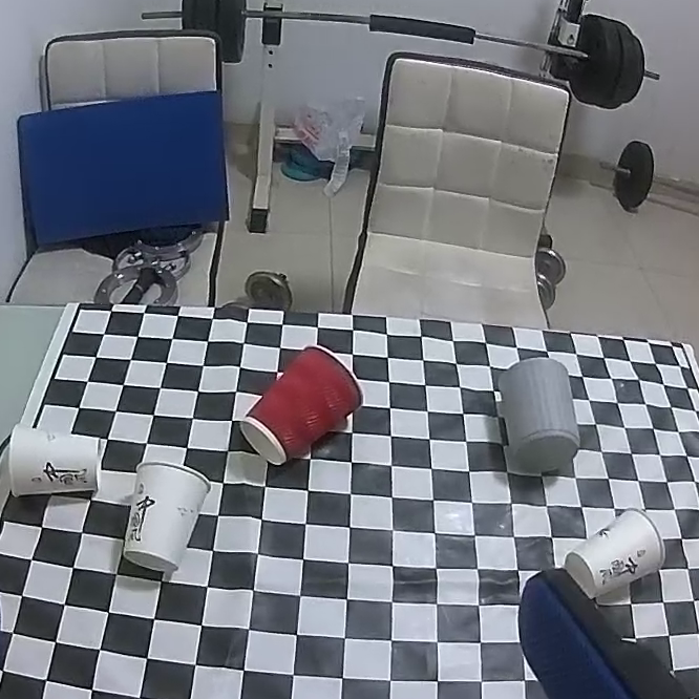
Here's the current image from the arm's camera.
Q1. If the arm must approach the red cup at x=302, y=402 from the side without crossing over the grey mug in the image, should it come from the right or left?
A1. Left.

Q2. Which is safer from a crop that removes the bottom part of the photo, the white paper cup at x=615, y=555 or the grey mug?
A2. The grey mug.

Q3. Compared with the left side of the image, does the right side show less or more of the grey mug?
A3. More.

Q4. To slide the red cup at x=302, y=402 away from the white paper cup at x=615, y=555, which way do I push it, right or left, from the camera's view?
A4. Left.

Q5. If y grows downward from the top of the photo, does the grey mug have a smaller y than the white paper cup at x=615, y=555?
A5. Yes.

